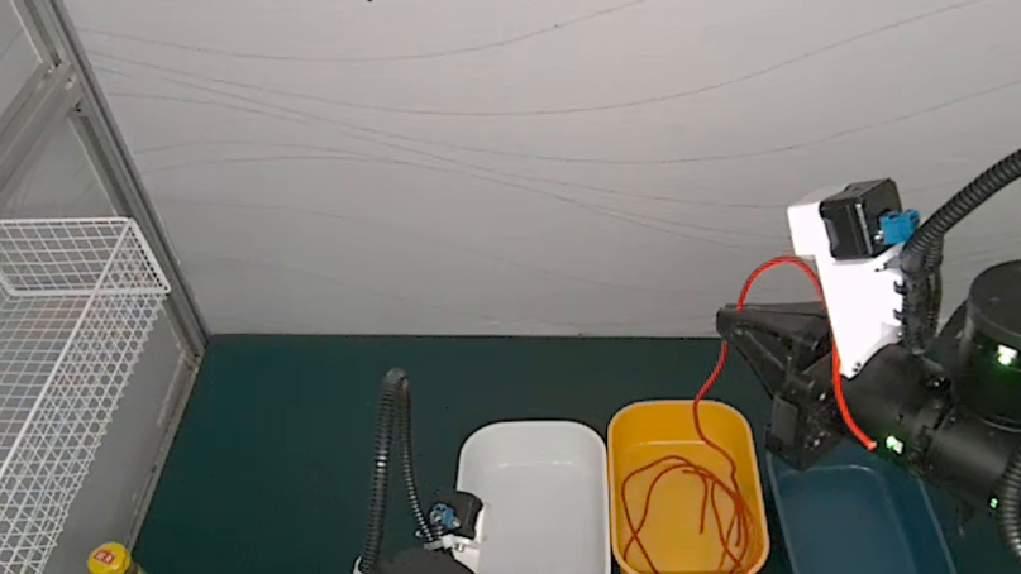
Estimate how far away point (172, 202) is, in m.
1.089
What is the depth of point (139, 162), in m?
1.058
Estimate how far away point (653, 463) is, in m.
1.087
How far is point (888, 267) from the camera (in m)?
0.444
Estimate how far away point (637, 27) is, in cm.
92.9
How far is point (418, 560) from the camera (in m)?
0.549
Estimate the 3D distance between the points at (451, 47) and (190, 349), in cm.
57.1
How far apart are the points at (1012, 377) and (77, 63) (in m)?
0.968
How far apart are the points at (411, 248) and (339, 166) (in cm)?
13.9
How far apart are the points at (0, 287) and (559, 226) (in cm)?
58.3
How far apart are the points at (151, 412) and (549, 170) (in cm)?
58.9
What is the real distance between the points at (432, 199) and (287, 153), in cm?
16.7
